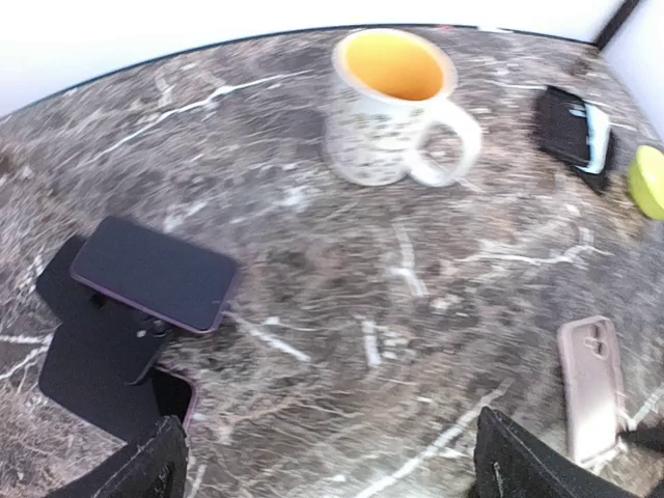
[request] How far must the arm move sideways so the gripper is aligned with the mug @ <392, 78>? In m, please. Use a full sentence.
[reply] The horizontal offset in the image from the tool tip to the mug @ <392, 78> is 0.056 m to the right.
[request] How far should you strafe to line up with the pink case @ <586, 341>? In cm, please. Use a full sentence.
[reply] With respect to the gripper tips, the lateral displacement of the pink case @ <586, 341> is 27.4 cm to the right.
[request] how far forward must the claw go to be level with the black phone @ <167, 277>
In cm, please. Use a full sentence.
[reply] The approach-axis offset between the TCP and the black phone @ <167, 277> is 17.4 cm.
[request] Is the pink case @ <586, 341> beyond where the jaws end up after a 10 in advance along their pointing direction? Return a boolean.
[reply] false
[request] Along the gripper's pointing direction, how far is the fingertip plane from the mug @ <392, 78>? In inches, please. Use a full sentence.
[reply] For the fingertips to be even with the mug @ <392, 78>, the arm must advance 10.1 in.
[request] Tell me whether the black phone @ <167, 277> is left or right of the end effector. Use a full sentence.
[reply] Horizontally, the black phone @ <167, 277> is offset from the gripper to the left.
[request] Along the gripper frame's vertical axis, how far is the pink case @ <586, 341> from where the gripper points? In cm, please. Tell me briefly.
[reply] Move the gripper 12.1 cm down.
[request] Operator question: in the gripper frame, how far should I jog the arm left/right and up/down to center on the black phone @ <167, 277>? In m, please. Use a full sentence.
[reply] It's 0.129 m to the left and 0.042 m down in the gripper's frame.
